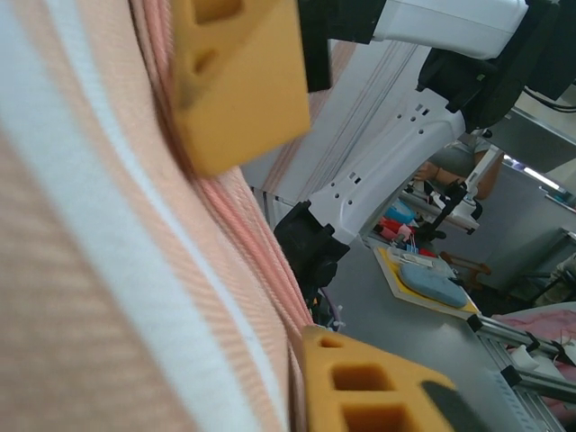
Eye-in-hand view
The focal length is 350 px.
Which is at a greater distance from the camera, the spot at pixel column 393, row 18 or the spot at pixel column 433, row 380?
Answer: Of the two, the spot at pixel column 393, row 18 and the spot at pixel column 433, row 380, the farther is the spot at pixel column 393, row 18.
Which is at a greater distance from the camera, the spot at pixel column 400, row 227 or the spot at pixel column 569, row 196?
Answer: Of the two, the spot at pixel column 400, row 227 and the spot at pixel column 569, row 196, the farther is the spot at pixel column 569, row 196.
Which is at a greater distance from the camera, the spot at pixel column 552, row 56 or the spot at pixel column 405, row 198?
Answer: Of the two, the spot at pixel column 552, row 56 and the spot at pixel column 405, row 198, the farther is the spot at pixel column 405, row 198.
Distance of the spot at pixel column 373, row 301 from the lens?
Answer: The depth at the spot at pixel column 373, row 301 is 620 mm.
